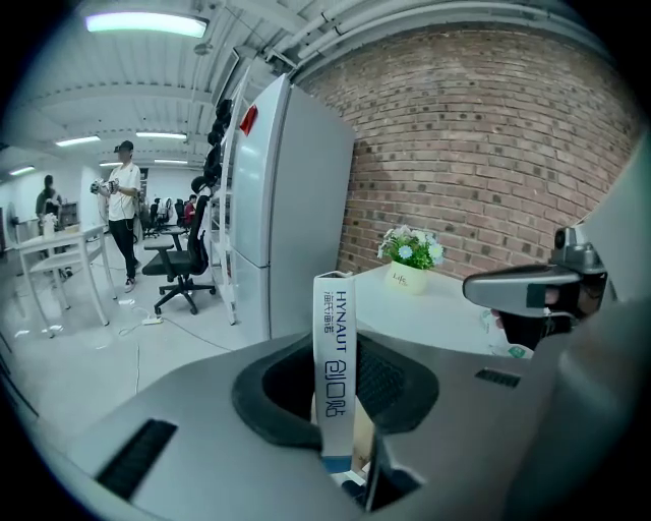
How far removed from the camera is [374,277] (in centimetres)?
51.8

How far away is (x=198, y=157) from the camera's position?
294.1 cm

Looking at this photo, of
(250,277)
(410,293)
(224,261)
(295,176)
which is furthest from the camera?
(224,261)

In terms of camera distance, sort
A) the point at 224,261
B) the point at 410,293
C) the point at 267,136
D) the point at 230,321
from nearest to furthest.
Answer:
the point at 410,293, the point at 267,136, the point at 224,261, the point at 230,321

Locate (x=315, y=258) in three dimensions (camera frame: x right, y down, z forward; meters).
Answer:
(-0.060, 0.001, 0.863)

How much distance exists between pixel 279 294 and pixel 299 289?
5.08 inches

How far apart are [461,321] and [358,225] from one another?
78.1 centimetres

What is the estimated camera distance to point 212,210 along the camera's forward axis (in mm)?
1471

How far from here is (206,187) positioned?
3.724ft

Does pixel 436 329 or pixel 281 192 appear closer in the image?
pixel 436 329

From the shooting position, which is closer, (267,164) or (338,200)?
(267,164)

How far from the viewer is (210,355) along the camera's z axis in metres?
0.776

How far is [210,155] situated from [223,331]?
4.461 feet

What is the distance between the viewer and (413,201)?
0.717 m

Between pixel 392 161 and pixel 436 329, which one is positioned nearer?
pixel 436 329

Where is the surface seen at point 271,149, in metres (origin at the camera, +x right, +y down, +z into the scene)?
(-0.214, -0.425, 0.500)

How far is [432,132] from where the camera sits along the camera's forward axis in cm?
56.7

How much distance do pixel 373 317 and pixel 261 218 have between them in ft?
1.745

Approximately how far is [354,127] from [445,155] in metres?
0.641

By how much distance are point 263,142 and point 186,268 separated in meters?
1.195

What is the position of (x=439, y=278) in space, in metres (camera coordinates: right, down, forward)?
(0.509, 0.088, 0.595)

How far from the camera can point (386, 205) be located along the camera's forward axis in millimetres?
824

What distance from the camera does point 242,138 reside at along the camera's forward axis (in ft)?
2.149
